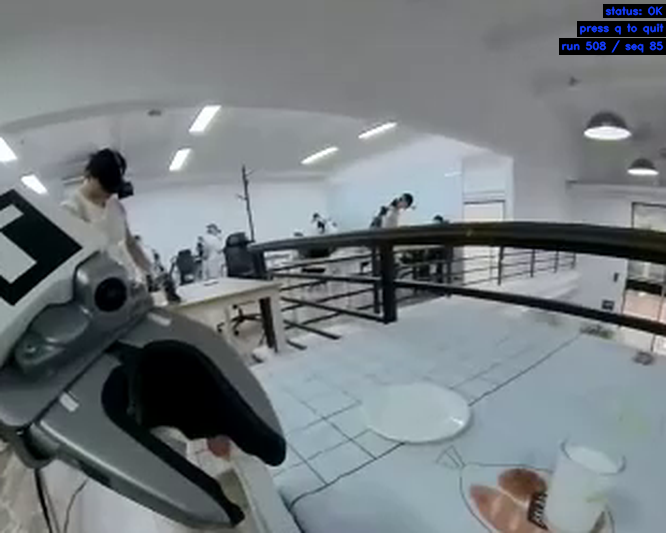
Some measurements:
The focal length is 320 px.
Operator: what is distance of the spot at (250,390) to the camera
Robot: 16.0 cm
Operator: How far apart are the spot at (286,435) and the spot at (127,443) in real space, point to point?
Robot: 30.9 cm
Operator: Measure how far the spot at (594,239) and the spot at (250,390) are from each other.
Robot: 87.8 cm
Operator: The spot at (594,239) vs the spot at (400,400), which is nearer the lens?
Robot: The spot at (400,400)
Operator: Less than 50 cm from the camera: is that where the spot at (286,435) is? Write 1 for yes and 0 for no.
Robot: 1
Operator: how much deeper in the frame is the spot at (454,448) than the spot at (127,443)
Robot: 20.9 cm
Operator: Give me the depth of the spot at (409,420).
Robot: 38.1 cm
